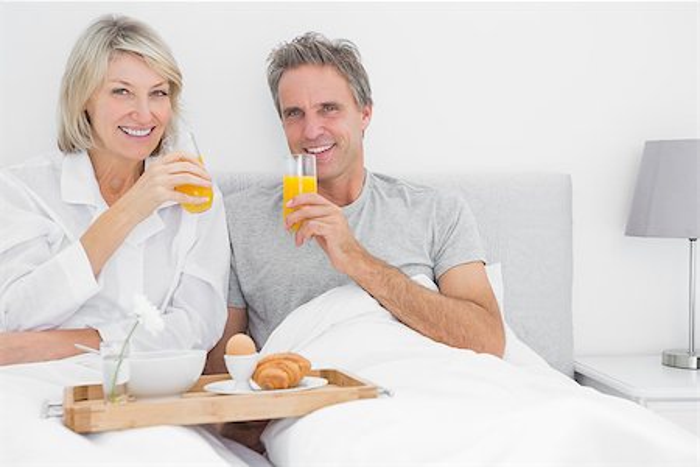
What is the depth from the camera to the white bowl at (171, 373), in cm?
133.3
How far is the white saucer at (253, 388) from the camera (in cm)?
141.3
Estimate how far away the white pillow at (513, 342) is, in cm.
217.4
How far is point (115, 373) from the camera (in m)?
1.289
